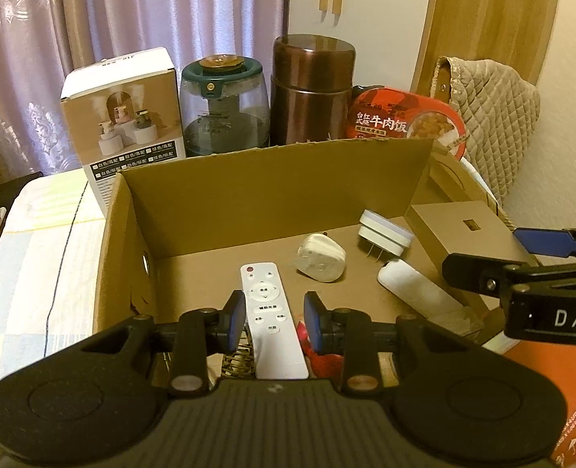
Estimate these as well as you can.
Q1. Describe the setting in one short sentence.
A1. It's an indoor tabletop near a curtain and a pale wall.

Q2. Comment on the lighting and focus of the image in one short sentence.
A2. The scene is evenly lit and mostly in clear focus.

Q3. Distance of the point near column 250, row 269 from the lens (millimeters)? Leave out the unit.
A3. 297

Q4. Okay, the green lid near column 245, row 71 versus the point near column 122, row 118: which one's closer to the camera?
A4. point near column 122, row 118

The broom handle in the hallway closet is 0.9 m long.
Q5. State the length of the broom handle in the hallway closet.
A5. 0.9 m

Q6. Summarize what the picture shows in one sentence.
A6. Black gripper parts are in front of an open cardboard box holding a few small white items and something red, with containers and a product box behind it.

